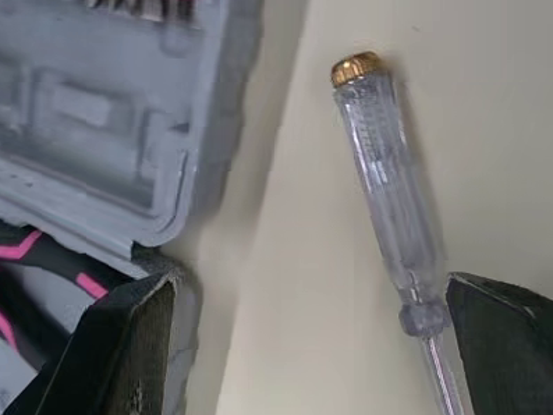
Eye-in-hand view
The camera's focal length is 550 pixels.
Point x=36, y=119 has a depth from the camera of 0.183 m.
Point x=114, y=75 has a depth from the camera of 0.166 m.
Point x=95, y=132 has a depth from the camera of 0.171 m.
Point x=461, y=347 has a depth from the camera of 0.106 m.
Point x=400, y=162 has a depth from the camera of 0.132 m.
Point x=413, y=287 has a depth from the camera of 0.134 m.
Point x=77, y=197 lies at roughly 0.166 m from the camera.
The distance of point x=77, y=197 from point x=36, y=119 is about 0.037 m.
